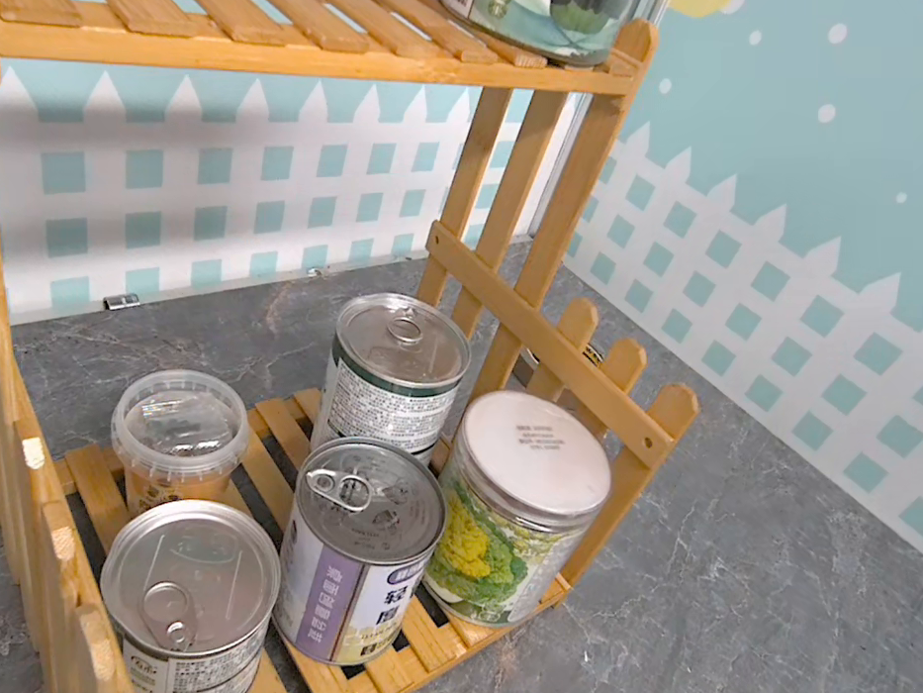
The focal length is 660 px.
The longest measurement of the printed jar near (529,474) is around 12.5 cm.
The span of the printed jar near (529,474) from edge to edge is 7.5 cm.
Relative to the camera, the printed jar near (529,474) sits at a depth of 33.7 cm.
